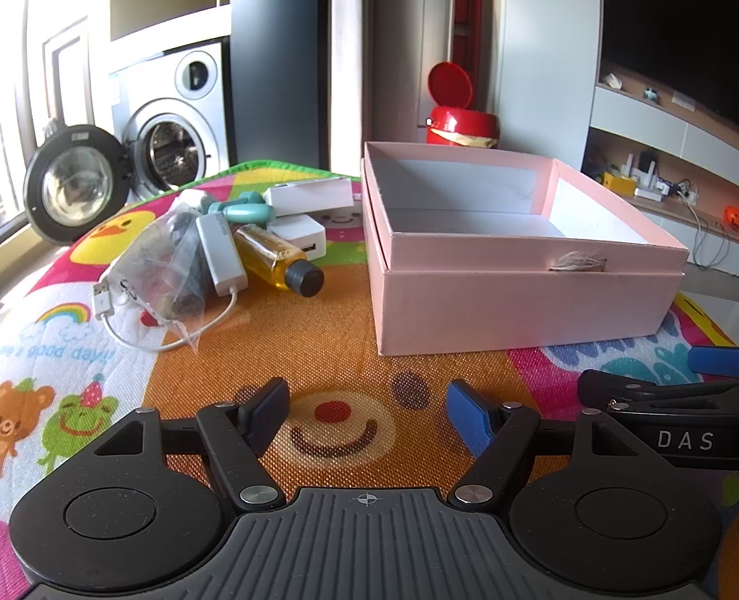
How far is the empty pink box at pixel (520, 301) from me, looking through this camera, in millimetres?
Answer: 172 millimetres.
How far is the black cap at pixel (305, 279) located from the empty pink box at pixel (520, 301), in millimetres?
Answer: 120 millimetres.
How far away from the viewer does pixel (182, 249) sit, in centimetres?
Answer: 20.6 centimetres.
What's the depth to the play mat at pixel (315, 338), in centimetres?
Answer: 19.7 centimetres.
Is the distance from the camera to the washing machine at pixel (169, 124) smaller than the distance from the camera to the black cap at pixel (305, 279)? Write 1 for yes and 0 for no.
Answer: 0
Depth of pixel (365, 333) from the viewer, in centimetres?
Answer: 20.2 centimetres.
